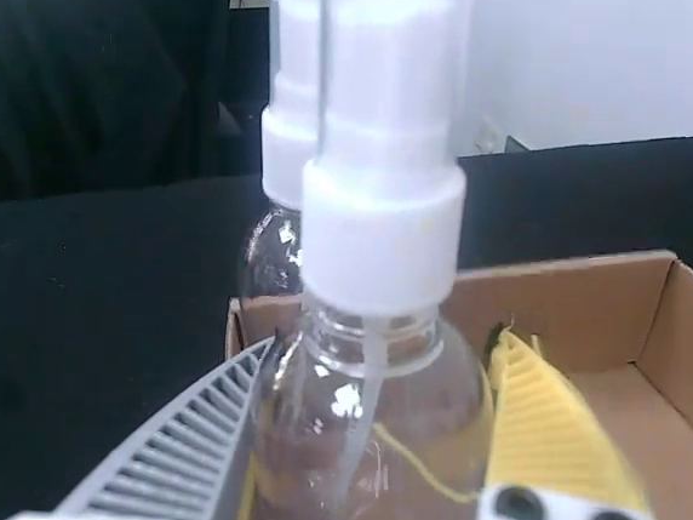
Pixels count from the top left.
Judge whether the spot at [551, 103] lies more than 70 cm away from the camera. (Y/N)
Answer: Y
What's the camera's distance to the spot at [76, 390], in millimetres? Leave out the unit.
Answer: 217
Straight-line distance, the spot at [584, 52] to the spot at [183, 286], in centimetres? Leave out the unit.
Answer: 97.4
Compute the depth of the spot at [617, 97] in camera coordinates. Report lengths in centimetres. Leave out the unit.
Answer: 93.8
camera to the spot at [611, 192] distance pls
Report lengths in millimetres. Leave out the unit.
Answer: 375
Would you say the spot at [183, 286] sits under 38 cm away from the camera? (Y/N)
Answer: Y
